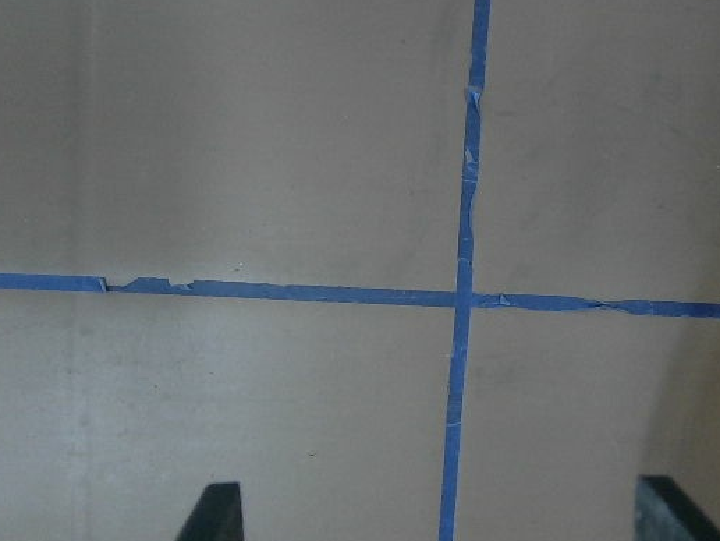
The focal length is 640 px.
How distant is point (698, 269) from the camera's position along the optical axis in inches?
16.00

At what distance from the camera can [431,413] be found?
425 mm

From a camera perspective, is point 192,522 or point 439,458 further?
point 439,458

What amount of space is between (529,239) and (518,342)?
0.068 meters

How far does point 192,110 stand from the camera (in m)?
0.402

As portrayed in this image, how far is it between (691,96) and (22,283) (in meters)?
0.439

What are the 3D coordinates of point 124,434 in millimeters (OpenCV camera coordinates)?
(-154, 107, 432)

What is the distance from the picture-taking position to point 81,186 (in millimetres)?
410

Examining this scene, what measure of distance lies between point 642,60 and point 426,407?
25.9 centimetres

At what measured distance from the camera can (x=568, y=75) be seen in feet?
1.285

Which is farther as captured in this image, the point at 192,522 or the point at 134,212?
the point at 134,212

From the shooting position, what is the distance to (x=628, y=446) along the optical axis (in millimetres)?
425

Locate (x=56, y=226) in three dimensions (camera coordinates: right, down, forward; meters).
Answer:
(-0.191, -0.028, 0.415)

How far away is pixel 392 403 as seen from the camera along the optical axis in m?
0.425

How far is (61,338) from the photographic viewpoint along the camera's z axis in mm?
424

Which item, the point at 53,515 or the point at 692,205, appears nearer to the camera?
the point at 692,205

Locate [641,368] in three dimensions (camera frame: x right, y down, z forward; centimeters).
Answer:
(18.5, 6.5, 41.7)

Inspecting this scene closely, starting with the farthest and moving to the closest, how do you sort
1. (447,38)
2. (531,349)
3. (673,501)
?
(531,349) > (447,38) > (673,501)

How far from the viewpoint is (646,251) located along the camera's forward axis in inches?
15.98

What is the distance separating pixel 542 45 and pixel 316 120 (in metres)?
0.147

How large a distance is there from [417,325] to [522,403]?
0.088m

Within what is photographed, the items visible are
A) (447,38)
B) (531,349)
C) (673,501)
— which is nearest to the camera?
(673,501)

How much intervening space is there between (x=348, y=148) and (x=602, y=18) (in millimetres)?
176
